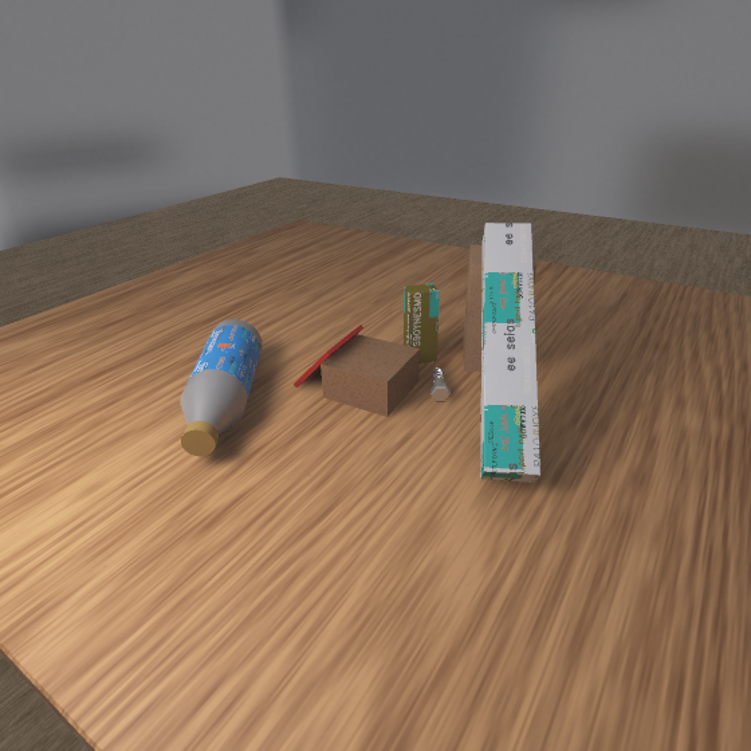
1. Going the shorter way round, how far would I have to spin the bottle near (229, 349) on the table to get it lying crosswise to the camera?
87°
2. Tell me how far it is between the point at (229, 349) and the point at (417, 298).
214 millimeters
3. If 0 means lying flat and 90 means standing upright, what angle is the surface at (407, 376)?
90°
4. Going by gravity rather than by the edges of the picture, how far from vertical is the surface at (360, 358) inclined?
90°
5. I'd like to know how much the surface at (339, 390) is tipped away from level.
90°
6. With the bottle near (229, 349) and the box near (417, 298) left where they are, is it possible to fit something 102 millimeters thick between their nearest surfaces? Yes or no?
yes
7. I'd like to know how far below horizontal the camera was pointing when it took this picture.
32°
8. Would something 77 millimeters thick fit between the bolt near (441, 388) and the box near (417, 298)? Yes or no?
no
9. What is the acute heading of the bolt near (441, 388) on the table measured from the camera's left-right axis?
88°
